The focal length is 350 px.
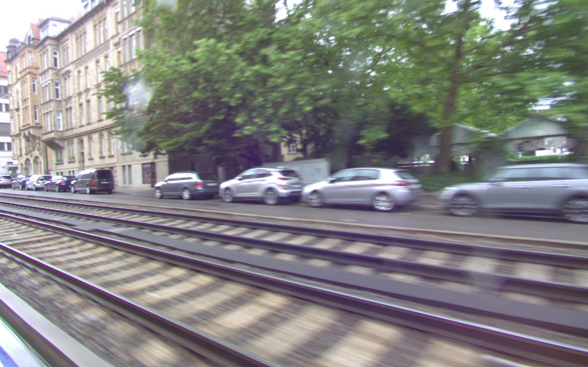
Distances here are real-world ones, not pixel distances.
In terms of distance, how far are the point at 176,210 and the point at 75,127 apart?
3362 centimetres

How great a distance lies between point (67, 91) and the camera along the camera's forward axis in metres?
39.1

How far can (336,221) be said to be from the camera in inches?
326

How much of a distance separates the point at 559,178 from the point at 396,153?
34.2 feet

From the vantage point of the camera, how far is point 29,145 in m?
46.8

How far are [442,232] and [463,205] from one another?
158 inches

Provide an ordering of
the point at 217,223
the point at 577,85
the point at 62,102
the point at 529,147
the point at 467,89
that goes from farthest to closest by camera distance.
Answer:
the point at 62,102 > the point at 467,89 > the point at 529,147 > the point at 577,85 > the point at 217,223

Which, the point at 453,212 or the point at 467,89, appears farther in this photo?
the point at 467,89

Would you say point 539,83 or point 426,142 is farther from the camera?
point 426,142

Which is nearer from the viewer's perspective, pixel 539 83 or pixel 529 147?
pixel 539 83

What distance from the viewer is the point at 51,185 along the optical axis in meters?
30.2

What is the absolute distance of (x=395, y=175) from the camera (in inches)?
456

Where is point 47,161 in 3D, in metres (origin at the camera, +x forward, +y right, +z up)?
(44.75, -32.56, 2.84)

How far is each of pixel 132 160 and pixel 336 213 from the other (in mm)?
25210

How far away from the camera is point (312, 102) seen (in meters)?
17.0

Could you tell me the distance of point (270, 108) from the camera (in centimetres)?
1703

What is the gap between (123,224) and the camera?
947 centimetres

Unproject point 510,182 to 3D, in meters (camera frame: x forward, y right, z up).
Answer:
(9.69, 5.66, 0.04)

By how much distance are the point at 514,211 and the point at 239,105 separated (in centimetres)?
1360

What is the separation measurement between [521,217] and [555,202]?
827 millimetres

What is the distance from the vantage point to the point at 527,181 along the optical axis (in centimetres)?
949

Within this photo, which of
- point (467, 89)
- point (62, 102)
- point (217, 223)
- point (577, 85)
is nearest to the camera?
point (217, 223)

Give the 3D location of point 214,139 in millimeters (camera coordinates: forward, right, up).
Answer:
(19798, -4482, 2428)
